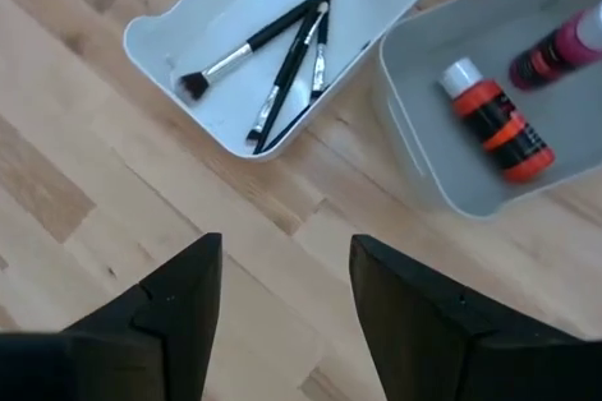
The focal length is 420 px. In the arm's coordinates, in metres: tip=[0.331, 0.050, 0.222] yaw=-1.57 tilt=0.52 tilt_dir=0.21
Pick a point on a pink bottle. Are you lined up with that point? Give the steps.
Pink bottle: pixel (587, 38)
Spot straight below the gripper: (294, 244)
Gap right in the picture ≈ 0.182 m
Gap up in the picture ≈ 0.126 m
Picture right, in the arm's axes = (cos(yaw), sin(yaw)) = (cos(-1.57), sin(-1.57)) = (0.001, -1.000)
Picture up, in the arm's axes = (-sin(yaw), cos(yaw)) = (1.000, 0.001)
Move = gap right × picture right + gap up × picture up = 0.182 × (0.001, -1.000) + 0.126 × (1.000, 0.001) = (0.126, -0.182) m
Target = tip + move = (0.331, 0.050) + (0.126, -0.182) = (0.457, -0.132) m
Length of the move = √(0.126² + (-0.182)²) = 0.221 m
Lined up (within 0.02 m)? 0.221 ≥ 0.02, so no
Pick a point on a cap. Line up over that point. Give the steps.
Cap: pixel (462, 75)
Spot straight below the gripper: (294, 244)
Gap right in the picture ≈ 0.129 m
Gap up in the picture ≈ 0.127 m
Picture right, in the arm's axes = (cos(yaw), sin(yaw)) = (cos(-1.57), sin(-1.57)) = (0.001, -1.000)
Picture up, in the arm's axes = (-sin(yaw), cos(yaw)) = (1.000, 0.001)
Move = gap right × picture right + gap up × picture up = 0.129 × (0.001, -1.000) + 0.127 × (1.000, 0.001) = (0.127, -0.129) m
Target = tip + move = (0.331, 0.050) + (0.127, -0.129) = (0.458, -0.079) m
Length of the move = √(0.127² + (-0.129)²) = 0.181 m
Lined up to begin with (within 0.02 m)? 0.181 ≥ 0.02, so no
